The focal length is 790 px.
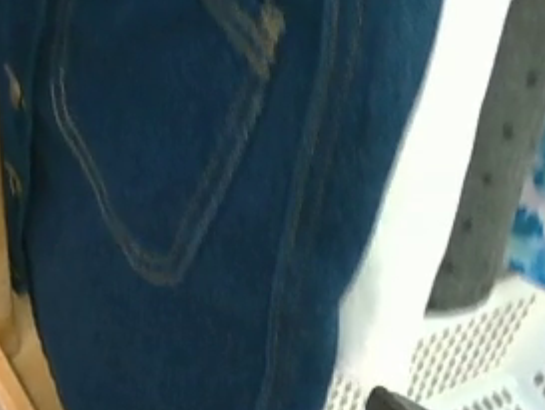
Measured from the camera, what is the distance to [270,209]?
0.239m

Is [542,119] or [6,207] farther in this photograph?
[6,207]

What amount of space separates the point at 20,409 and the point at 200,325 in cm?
22.3

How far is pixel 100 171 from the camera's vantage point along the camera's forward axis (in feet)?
0.978

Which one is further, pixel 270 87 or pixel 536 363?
pixel 536 363

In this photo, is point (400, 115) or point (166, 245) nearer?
point (400, 115)

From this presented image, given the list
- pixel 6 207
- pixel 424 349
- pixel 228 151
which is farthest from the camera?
pixel 424 349

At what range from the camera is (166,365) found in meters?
0.313

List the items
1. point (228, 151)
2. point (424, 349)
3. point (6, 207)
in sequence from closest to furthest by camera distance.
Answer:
point (228, 151), point (6, 207), point (424, 349)

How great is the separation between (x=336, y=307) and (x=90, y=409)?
0.591 feet

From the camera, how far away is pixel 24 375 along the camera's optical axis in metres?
0.494

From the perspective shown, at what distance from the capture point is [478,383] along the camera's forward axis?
0.592 metres

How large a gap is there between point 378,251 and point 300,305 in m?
0.030

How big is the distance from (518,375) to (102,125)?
1.404 feet

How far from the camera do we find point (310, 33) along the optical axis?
0.680 ft

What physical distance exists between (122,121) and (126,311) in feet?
0.274

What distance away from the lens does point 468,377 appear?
0.581m

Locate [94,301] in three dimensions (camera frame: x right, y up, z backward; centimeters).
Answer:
(-7.8, -4.2, -33.5)

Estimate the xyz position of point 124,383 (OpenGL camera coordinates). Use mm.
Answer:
(-66, -79, -340)

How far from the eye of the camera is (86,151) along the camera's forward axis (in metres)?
0.302

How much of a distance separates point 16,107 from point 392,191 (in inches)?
7.02

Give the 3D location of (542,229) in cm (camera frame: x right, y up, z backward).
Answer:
(13.1, -1.3, -41.2)

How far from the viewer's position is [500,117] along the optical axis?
306 mm
